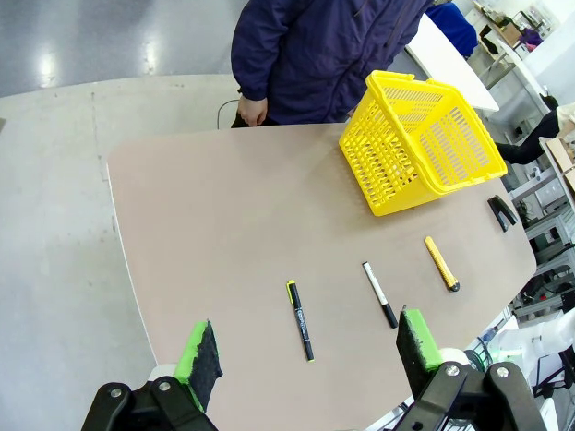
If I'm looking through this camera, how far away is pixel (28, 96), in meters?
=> About 1.302 m.
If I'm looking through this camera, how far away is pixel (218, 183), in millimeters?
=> About 554 mm.
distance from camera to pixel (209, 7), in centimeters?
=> About 215.6 cm.
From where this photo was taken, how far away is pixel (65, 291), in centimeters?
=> About 107.2 cm.
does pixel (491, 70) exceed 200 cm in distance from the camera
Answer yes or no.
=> Yes.
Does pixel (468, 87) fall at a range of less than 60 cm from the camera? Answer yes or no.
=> No.
